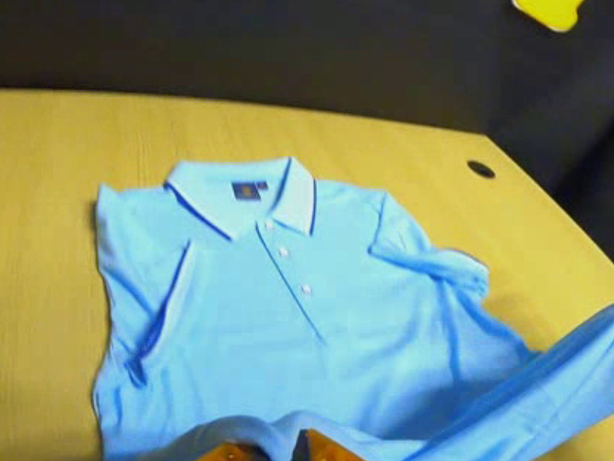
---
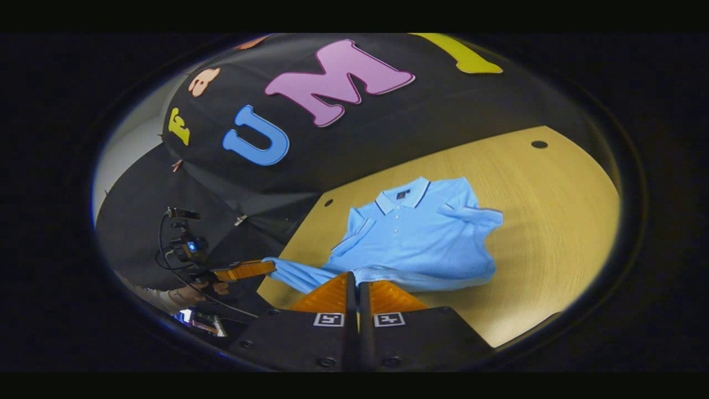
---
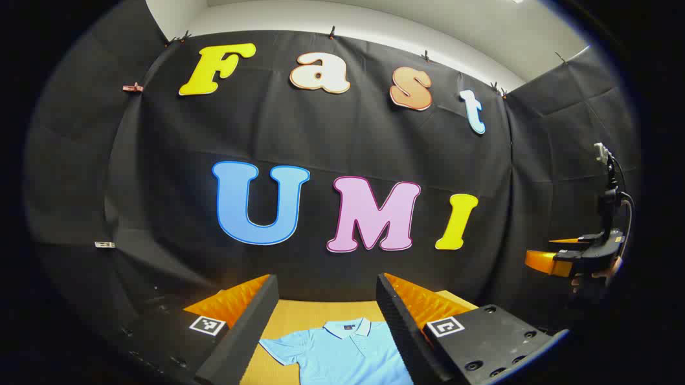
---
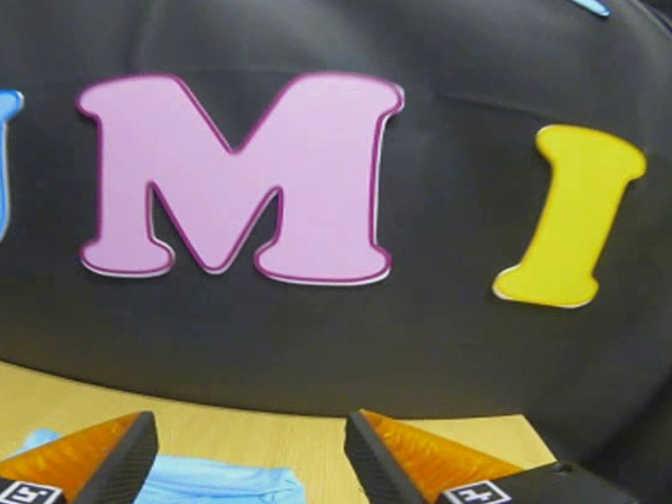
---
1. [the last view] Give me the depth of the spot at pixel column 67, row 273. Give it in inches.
16.9
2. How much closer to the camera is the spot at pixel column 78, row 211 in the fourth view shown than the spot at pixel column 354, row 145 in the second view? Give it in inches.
8.2
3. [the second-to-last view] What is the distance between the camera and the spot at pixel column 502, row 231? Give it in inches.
34.2
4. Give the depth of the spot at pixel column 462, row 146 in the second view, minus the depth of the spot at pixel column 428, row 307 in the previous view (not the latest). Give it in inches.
16.8
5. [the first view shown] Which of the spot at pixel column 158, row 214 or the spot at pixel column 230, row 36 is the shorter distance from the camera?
spot at pixel column 158, row 214
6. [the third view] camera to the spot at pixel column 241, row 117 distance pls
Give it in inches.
25.1
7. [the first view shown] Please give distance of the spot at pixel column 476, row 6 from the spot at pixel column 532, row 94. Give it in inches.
11.0
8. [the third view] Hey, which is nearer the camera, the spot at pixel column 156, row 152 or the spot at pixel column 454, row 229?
spot at pixel column 156, row 152
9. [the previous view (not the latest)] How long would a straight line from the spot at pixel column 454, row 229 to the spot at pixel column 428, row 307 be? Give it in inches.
35.1
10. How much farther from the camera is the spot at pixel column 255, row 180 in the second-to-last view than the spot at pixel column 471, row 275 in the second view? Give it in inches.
17.3
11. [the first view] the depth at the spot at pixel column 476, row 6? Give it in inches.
22.8
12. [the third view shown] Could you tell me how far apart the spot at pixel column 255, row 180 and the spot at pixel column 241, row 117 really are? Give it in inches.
10.8
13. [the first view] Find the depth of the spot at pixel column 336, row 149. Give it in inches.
25.5
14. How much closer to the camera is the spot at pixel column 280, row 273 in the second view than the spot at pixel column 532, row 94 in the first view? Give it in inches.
17.5
